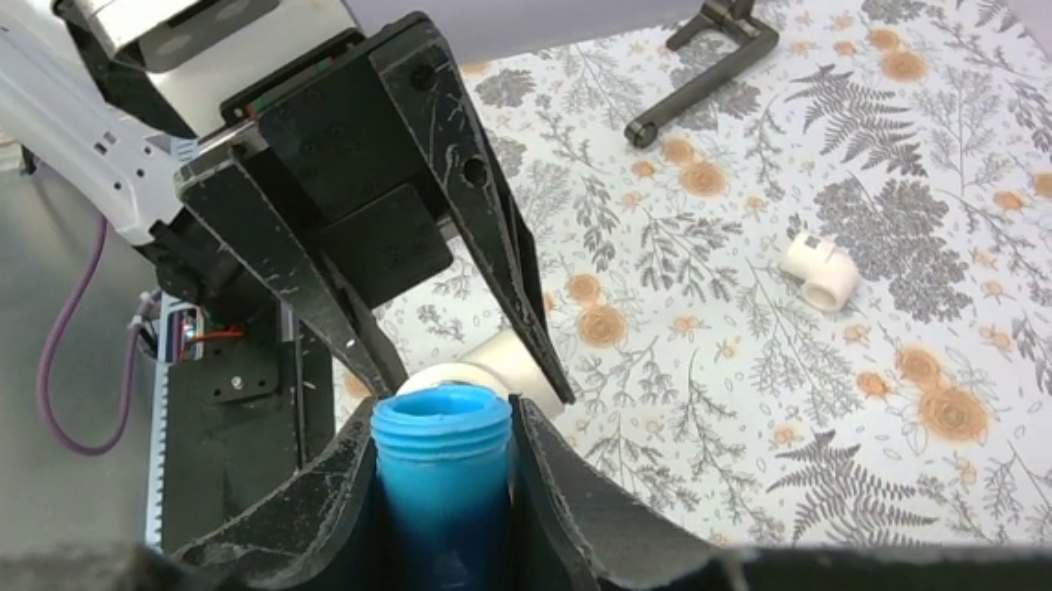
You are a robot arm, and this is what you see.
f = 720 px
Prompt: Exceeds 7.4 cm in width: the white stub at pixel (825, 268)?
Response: No

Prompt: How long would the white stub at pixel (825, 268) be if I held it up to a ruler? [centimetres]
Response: It measures roughly 6.2 cm.

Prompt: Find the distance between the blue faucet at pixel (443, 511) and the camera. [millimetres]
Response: It's 106 mm away.

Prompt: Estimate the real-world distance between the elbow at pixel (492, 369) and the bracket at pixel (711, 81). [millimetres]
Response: I'd say 588 mm.

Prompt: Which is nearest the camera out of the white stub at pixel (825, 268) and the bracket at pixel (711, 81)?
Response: Looks like the white stub.

